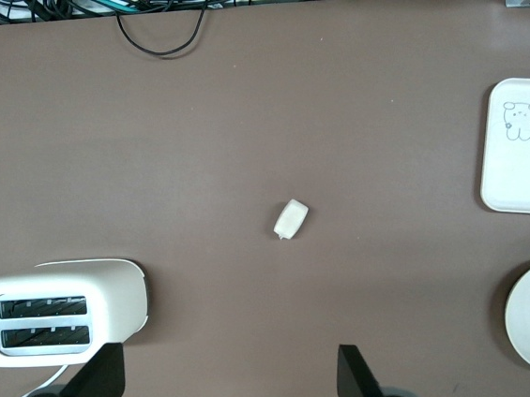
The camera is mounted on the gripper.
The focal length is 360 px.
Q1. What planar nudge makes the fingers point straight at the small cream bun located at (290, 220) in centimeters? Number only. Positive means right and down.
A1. [+7.0, -3.8]

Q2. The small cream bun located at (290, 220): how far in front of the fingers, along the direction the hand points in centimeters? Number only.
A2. 43.8

